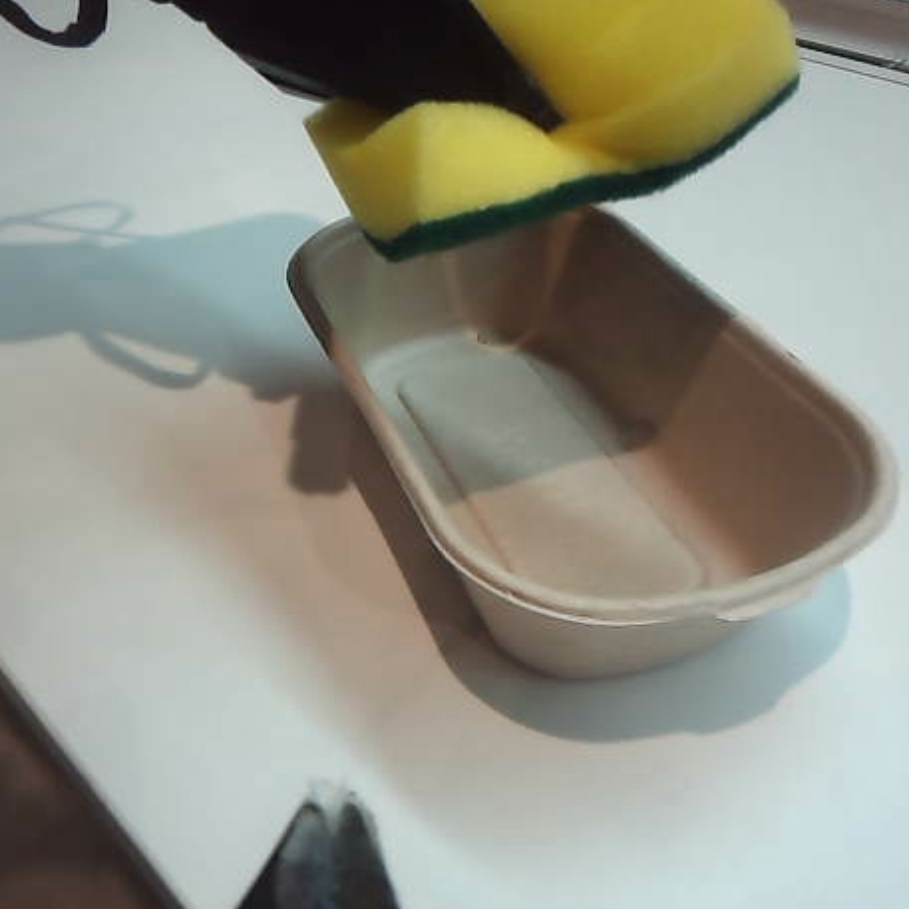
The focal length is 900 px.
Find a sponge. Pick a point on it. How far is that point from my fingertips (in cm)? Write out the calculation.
Where the fingertips would meet: pixel (324, 820), depth ≈ 9.6 cm
Sponge: pixel (657, 78), depth ≈ 20.3 cm
Ahead = object depth - fingertip depth = 20.3 - 9.6 = 10.7 cm
Right of the fingertips ≈ 6.4 cm
Down from the fingertips ≈ -12.4 cm
Total distance = sqrt(ahead^2 + right^2 + down^2) = sqrt(10.7^2 + 6.4^2 + (-12.4)^2) = 17.6 cm
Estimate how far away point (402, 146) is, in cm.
21.3
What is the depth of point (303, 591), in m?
0.246
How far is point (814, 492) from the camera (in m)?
0.220
